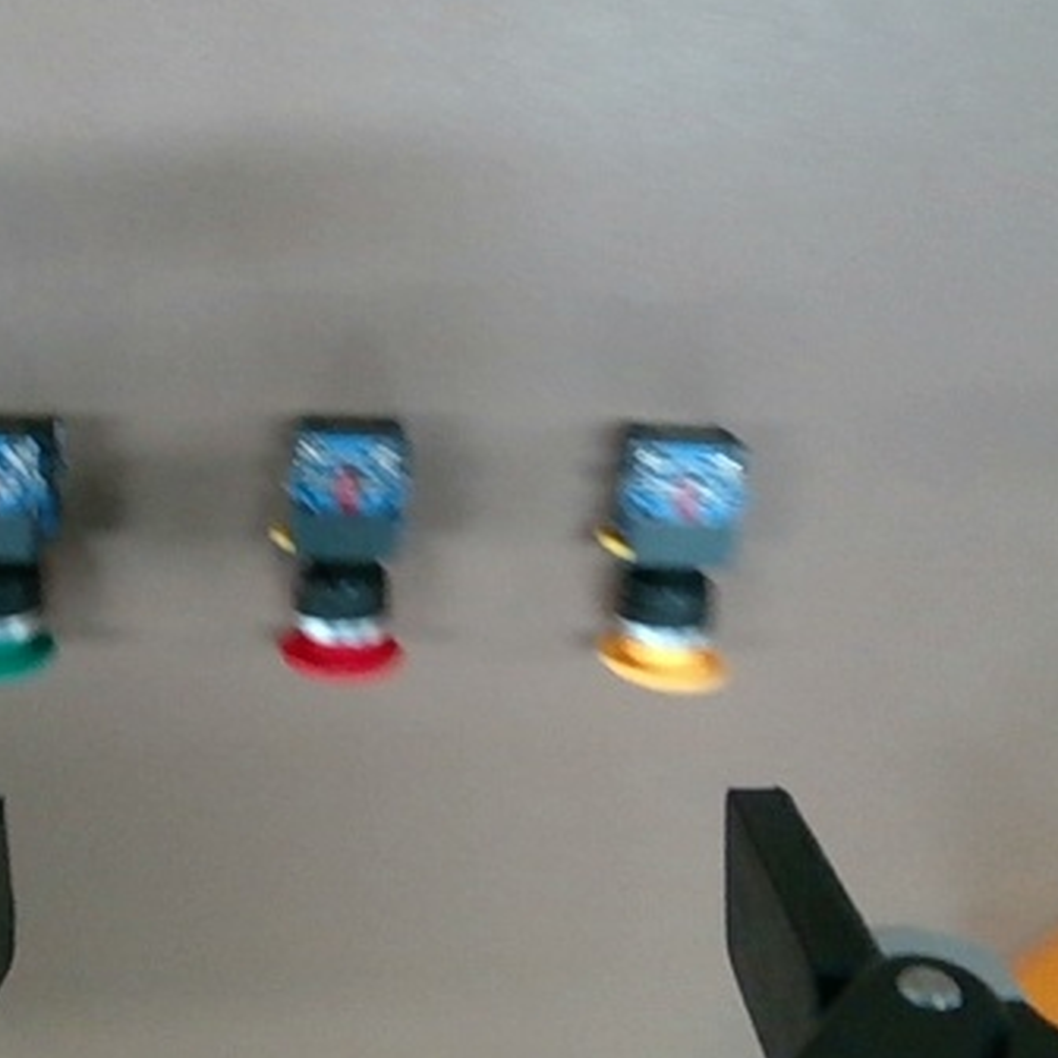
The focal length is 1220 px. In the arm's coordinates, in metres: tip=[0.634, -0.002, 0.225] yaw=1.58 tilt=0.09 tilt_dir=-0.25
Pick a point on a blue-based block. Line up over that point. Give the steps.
Blue-based block: pixel (354, 461)
Where the gripper would land: (422, 418)
Offset right in the image ≈ -0.019 m
Offset up in the image ≈ -0.007 m
Image right, in the arm's axes = (cos(yaw), sin(yaw)) = (cos(1.58), sin(1.58)) = (-0.009, 1.000)
Image up, in the arm's axes = (-sin(yaw), cos(yaw)) = (-1.000, -0.009)
Move = offset right × image right + offset up × image up = -0.019 × (-0.009, 1.000) + (-0.007) × (-1.000, -0.009) = (0.007, -0.019) m
Goal = tip + move = (0.634, -0.002) + (0.007, -0.019) = (0.641, -0.021) m
Distance to move = √(0.007² + (-0.019)²) = 0.02025 m
Lined up already (within 0.02 m)? 0.02025 ≥ 0.02, so no
